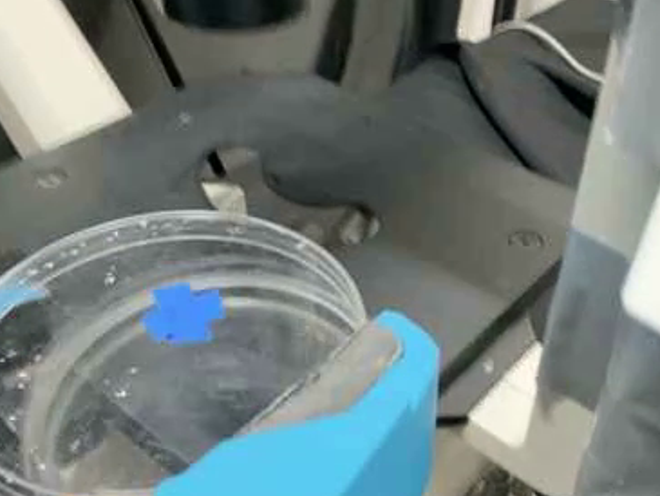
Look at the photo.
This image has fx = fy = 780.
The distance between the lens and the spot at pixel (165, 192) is 29.6 cm.
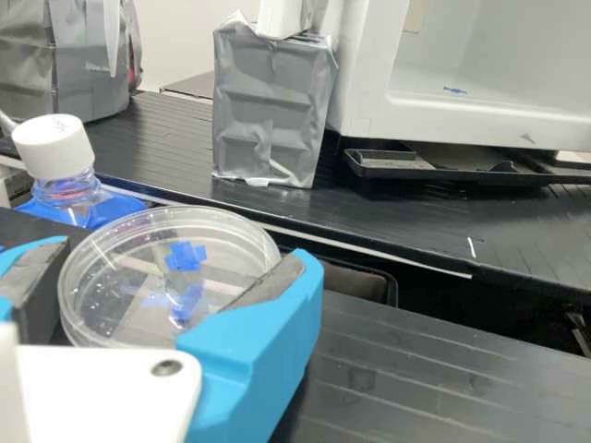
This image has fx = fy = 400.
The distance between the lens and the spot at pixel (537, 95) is 51.2 cm.
